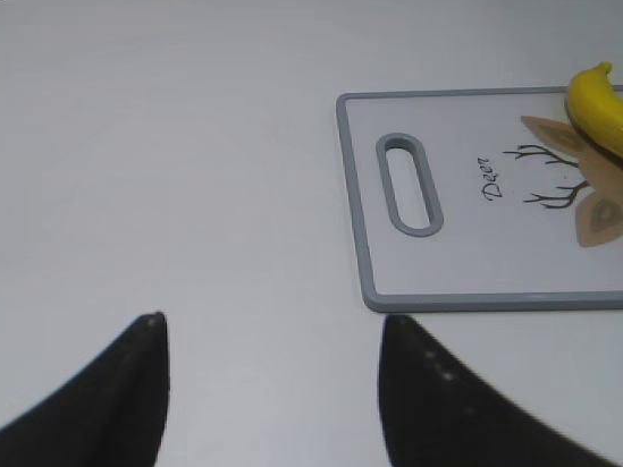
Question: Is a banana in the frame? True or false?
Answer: True.

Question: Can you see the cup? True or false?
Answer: False.

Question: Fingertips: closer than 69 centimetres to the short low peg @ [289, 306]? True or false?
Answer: Not in the image.

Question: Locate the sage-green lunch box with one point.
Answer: Not in the image.

